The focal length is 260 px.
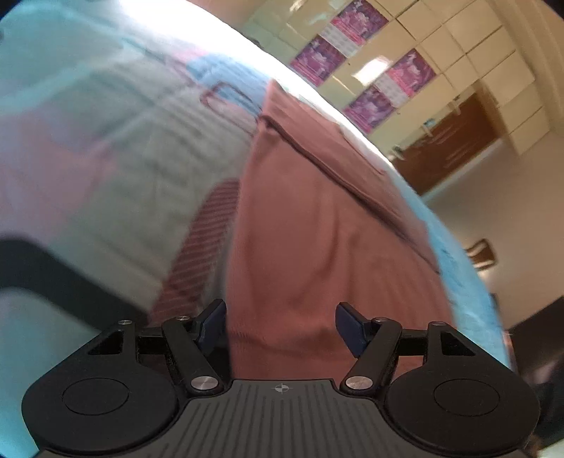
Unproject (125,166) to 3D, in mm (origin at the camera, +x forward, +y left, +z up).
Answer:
(150, 107, 54)

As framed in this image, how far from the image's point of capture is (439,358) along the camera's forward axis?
67mm

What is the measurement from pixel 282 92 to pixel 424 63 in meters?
2.619

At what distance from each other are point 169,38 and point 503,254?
3.440 metres

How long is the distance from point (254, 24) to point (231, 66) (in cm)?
234.4

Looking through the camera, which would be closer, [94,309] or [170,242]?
[94,309]

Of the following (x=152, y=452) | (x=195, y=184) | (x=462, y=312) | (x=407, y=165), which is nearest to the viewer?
(x=152, y=452)

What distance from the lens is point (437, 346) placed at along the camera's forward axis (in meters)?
0.073

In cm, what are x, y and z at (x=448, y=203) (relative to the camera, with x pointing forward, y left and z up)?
(336.6, -247.5, 64.6)

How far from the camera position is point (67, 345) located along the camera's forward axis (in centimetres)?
8.1

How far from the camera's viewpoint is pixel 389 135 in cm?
264.4

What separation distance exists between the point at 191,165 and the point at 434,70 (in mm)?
3025

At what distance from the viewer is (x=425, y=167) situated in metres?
3.349

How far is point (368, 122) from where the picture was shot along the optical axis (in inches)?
100.59

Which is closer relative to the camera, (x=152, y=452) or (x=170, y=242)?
(x=152, y=452)

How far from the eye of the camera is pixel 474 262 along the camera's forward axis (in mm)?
2590

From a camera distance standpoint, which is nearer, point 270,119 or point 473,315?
point 270,119

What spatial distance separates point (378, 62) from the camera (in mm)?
2047

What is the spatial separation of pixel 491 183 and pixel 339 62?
2.633 m

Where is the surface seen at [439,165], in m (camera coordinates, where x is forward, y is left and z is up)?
(3.298, -2.315, 1.197)

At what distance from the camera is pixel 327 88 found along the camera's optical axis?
2317mm

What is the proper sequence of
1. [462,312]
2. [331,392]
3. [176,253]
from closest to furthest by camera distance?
[331,392] < [176,253] < [462,312]

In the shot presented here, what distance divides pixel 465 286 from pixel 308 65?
2.480 meters
